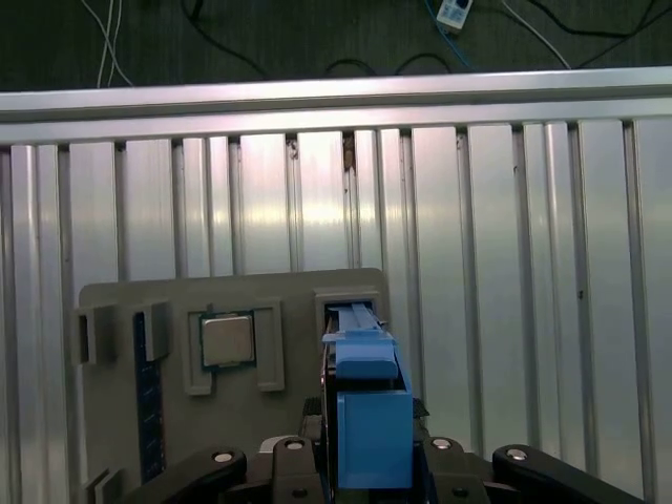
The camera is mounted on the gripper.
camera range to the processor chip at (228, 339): 26.9 centimeters
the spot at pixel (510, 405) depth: 28.9 centimeters
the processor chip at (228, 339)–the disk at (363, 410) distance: 17.0 centimeters
